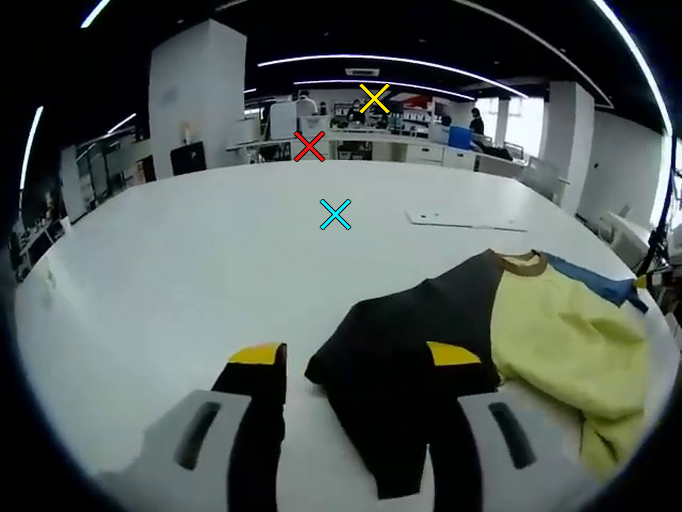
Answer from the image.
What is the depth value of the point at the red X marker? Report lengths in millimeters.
2033 millimeters

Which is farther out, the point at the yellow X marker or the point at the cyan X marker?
the point at the yellow X marker

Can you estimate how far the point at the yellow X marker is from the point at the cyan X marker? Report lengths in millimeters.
6126 millimeters

